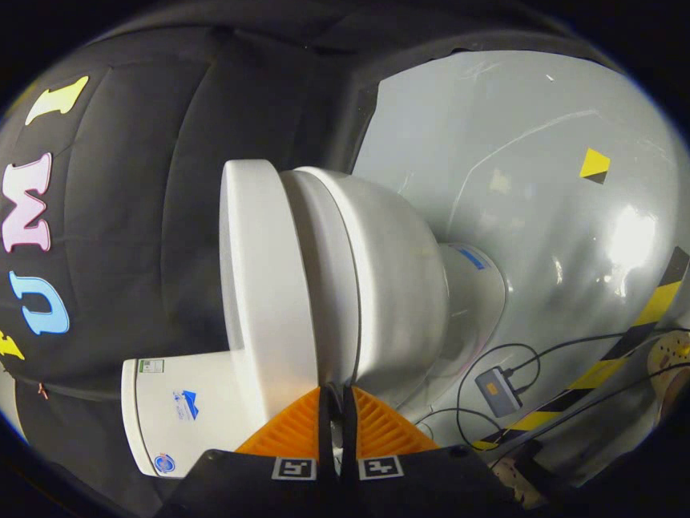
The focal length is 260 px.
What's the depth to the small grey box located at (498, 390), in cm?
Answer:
roughly 36.8 cm
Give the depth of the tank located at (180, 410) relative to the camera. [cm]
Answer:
roughly 33.4 cm
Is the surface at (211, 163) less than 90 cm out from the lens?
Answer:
yes
